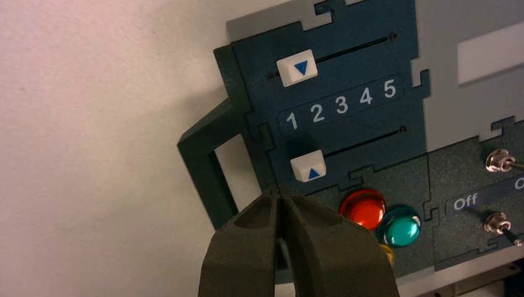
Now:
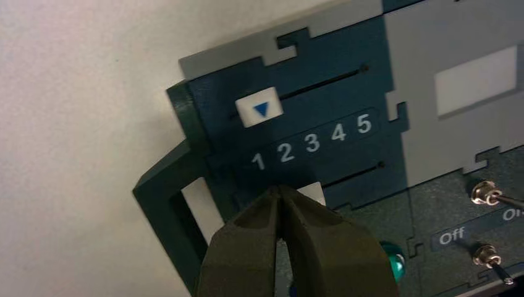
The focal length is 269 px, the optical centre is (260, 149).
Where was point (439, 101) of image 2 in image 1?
[460, 70]
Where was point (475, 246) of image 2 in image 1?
[486, 213]
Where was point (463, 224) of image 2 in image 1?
[477, 191]
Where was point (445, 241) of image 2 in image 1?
[458, 207]
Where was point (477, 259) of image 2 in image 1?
[488, 226]
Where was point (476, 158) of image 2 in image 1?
[491, 127]
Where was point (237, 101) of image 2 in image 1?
[279, 61]
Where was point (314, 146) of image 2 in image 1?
[343, 108]
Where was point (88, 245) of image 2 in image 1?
[119, 210]
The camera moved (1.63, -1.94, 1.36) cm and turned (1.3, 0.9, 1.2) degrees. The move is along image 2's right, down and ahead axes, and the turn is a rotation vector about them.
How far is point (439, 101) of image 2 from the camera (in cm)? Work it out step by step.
Match in image 1: (460, 70)
Lens distortion: small
Without the rotation = (460, 70) rotated by (-1.3, -0.9, -1.2) degrees = (451, 73)
Parallax in y = 73 - 101 = -28 px
Pixels from centre = 73 - 149 = -76 px
Depth = (focal length * move down - pixels from centre * move ahead) / parallax = (269 * (-1.94) - (-76) * 1.36) / (-28) = (-521.86 - (-103.36)) / (-28) = -418.5 / (-28) = 14.9 cm
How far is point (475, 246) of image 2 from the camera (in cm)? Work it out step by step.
Match in image 1: (486, 213)
Lens distortion: small
Without the rotation = (486, 213) rotated by (-1.3, -0.9, -1.2) degrees = (481, 214)
Parallax in y = 214 - 246 = -32 px
Pixels from centre = 214 - 149 = 65 px
Depth = (focal length * move down - pixels from centre * move ahead) / parallax = (269 * (-1.94) - 65 * 1.36) / (-32) = (-521.86 - 88.4) / (-32) = -610.26 / (-32) = 19.1 cm
